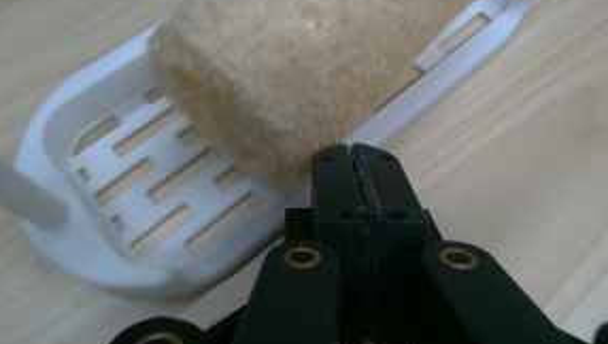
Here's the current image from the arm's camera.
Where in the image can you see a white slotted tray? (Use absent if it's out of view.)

(126, 209)

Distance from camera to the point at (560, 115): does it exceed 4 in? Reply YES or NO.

YES.

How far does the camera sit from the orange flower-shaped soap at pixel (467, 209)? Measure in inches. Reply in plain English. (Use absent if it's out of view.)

absent

